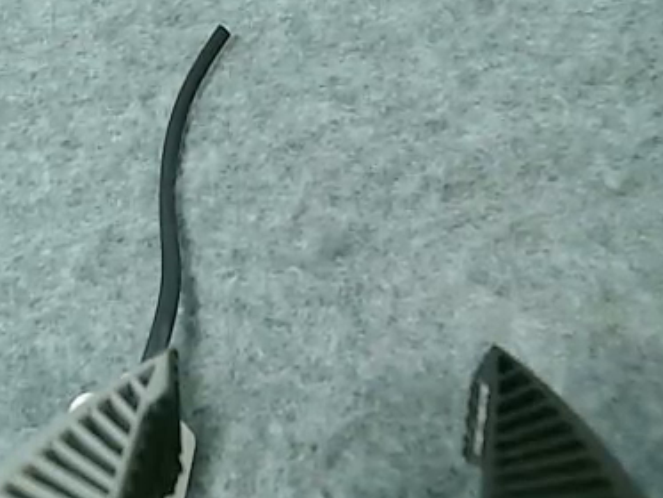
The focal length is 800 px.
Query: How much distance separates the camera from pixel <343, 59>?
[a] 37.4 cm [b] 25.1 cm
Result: [b]
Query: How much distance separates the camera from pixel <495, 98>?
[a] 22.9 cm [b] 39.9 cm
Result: [a]
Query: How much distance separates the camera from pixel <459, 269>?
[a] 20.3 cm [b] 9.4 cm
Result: [a]
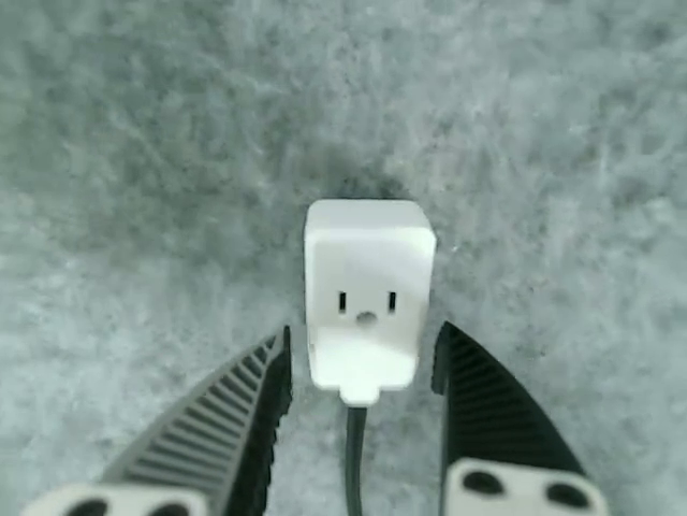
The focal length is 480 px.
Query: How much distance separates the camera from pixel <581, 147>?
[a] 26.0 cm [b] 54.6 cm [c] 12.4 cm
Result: [c]
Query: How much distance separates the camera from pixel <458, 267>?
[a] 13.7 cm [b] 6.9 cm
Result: [a]
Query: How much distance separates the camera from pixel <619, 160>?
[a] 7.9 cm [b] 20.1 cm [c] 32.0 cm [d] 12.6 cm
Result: [d]
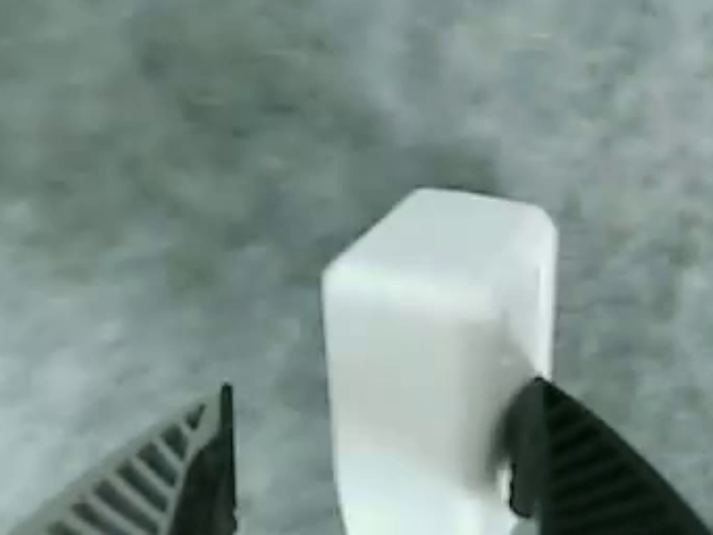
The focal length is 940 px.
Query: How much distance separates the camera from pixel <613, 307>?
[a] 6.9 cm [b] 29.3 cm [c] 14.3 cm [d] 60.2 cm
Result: [c]
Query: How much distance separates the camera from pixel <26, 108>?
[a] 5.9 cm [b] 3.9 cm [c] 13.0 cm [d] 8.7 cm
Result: [c]
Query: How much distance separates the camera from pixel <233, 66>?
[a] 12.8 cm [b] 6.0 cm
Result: [a]
